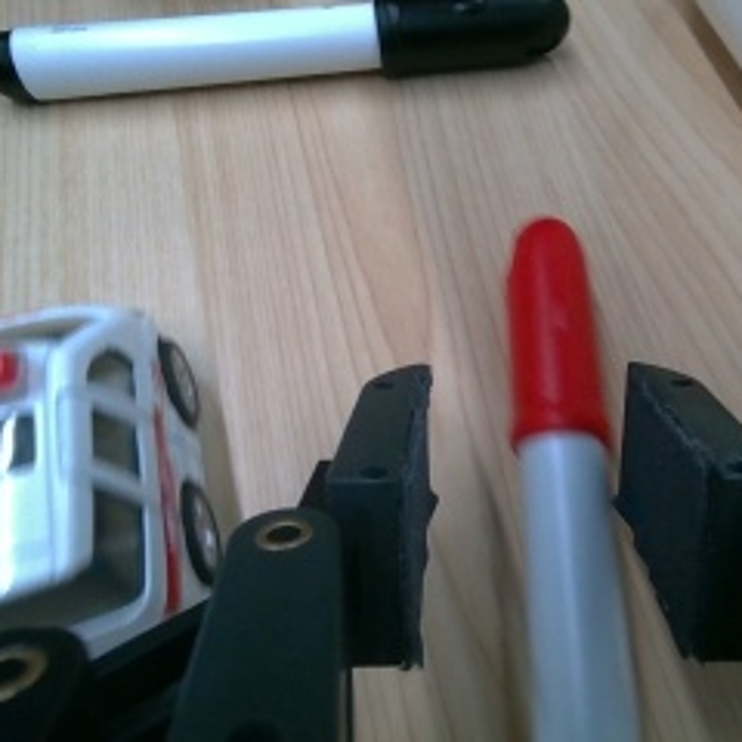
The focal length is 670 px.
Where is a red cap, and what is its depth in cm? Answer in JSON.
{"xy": [551, 326], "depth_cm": 12.4}
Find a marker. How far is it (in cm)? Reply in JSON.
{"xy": [585, 703], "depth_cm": 9.7}
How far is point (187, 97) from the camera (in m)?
0.16
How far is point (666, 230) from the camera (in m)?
0.15
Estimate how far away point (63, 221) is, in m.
0.14
